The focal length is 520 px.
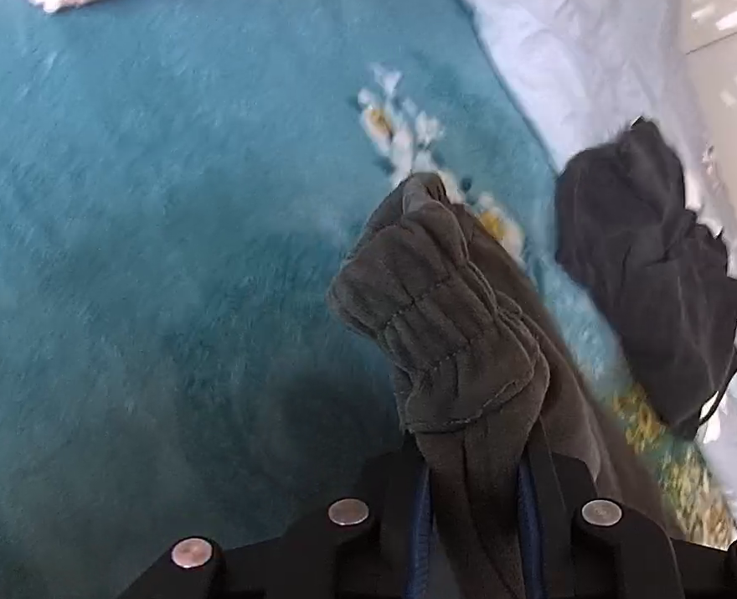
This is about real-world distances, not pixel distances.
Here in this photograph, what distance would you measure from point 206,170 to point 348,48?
0.183m

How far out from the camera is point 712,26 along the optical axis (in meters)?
1.217

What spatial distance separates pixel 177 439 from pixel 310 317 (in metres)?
0.108

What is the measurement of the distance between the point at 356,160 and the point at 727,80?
160.9 cm

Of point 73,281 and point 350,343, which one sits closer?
point 73,281

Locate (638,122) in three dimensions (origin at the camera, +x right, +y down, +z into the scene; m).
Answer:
(0.345, -0.231, 0.575)

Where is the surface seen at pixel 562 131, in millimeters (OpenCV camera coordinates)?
(219, -195, 540)

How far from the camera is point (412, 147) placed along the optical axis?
0.407 meters

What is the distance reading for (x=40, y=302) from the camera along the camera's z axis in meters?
0.203

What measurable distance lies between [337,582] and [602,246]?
0.531 metres

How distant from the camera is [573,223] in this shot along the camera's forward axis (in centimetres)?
50.0

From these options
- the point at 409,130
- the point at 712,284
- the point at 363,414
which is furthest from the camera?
the point at 712,284

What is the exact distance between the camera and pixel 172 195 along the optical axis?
262 millimetres

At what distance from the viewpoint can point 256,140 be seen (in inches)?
12.13

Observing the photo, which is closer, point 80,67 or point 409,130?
point 80,67

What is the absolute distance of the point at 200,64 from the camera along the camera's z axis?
29.1 cm

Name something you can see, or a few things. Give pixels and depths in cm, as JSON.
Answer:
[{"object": "dark garment", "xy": [651, 265], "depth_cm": 52.2}, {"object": "bed", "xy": [82, 190], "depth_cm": 22.8}]

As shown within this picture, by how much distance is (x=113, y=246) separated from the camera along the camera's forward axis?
23.4cm
